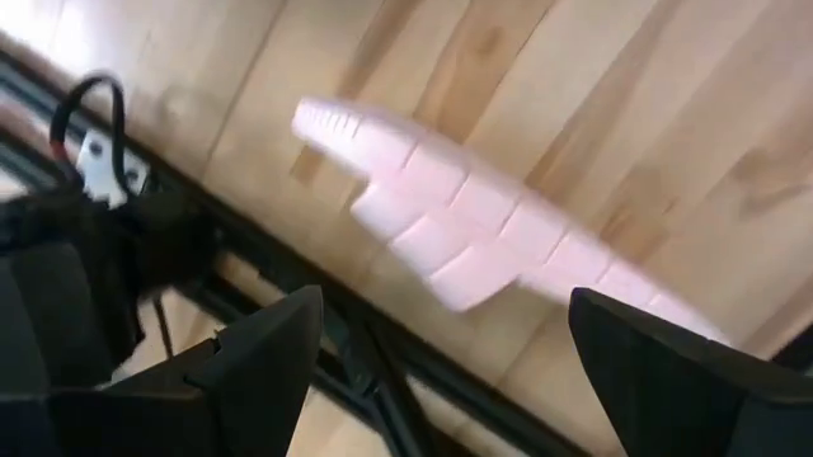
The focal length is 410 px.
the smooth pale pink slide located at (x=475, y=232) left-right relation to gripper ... right
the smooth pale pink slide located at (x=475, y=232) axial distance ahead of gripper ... 8.0 centimetres
